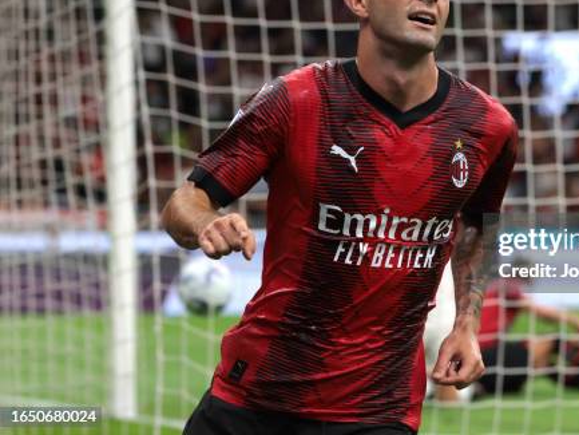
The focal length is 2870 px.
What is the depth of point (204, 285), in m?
15.047
